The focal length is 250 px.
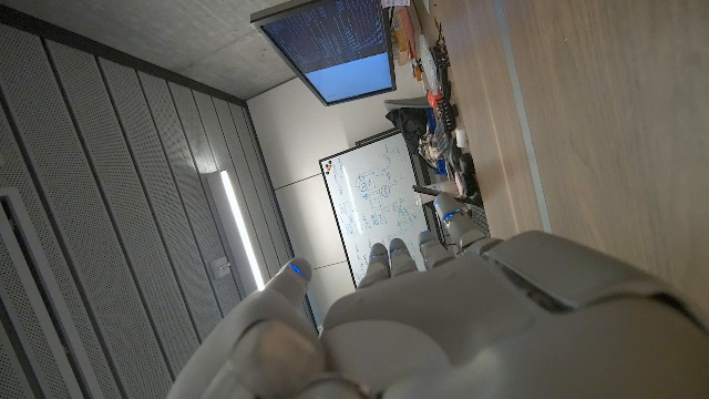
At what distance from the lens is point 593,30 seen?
0.561 ft

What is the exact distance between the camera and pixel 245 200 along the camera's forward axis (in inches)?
84.64

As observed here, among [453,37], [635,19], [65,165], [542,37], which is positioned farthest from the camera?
[65,165]

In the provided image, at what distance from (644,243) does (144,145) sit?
193.9cm

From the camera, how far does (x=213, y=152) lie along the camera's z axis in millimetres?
1925

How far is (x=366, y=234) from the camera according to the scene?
220.1 cm

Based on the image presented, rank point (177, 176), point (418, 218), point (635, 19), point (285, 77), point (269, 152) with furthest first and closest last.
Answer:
point (269, 152) → point (285, 77) → point (418, 218) → point (177, 176) → point (635, 19)

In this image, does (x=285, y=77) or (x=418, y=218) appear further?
(x=285, y=77)

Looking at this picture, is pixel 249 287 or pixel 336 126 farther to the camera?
pixel 336 126

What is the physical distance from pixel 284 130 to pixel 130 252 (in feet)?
5.334

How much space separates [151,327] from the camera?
1.234 metres

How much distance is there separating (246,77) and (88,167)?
1333mm

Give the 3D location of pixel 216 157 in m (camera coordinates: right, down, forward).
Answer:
(-1.100, -0.392, 1.942)

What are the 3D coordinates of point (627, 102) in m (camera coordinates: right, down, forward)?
(0.177, -0.065, 0.160)

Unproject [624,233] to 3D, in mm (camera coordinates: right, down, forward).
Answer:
(208, 15, 190)

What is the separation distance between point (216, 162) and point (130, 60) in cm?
71.0

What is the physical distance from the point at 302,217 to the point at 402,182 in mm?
1120

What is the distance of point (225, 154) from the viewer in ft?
6.731

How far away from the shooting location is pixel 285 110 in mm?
2456

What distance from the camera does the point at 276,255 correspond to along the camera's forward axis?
7.818ft

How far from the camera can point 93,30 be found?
124.8cm

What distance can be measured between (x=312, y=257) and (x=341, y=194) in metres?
0.797

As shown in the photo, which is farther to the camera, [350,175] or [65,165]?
[350,175]
